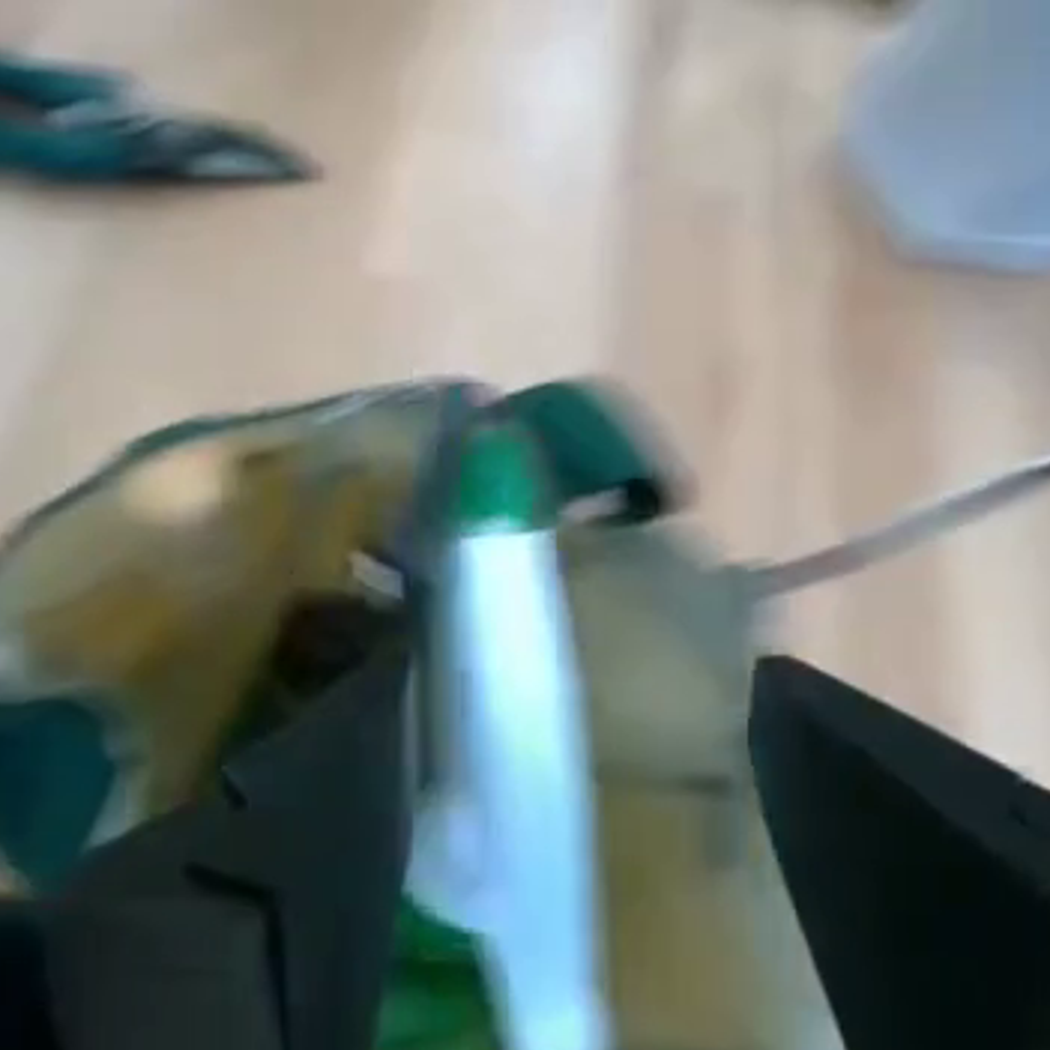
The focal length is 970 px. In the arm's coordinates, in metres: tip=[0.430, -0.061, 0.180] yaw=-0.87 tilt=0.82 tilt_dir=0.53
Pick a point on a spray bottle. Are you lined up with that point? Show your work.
Spray bottle: pixel (507, 746)
Going straight down, the gripper lands at: (539, 753)
Gap right in the picture: about -0.004 m
Gap up in the picture: about 0.001 m
Picture right, in the arm's axes = (cos(yaw), sin(yaw)) = (cos(-0.87), sin(-0.87)) = (0.645, -0.764)
Picture up, in the arm's axes = (-sin(yaw), cos(yaw)) = (0.764, 0.645)
Move = gap right * picture right + gap up * picture up = -0.004 * (0.645, -0.764) + 0.001 * (0.764, 0.645) = (-0.002, 0.004) m
Target = tip + move = (0.430, -0.061) + (-0.002, 0.004) = (0.428, -0.057) m
Length of the move = sqrt((-0.002)^2 + 0.004^2) = 0.004 m
Lined up (within 0.02 m)? 0.004 < 0.02, so yes
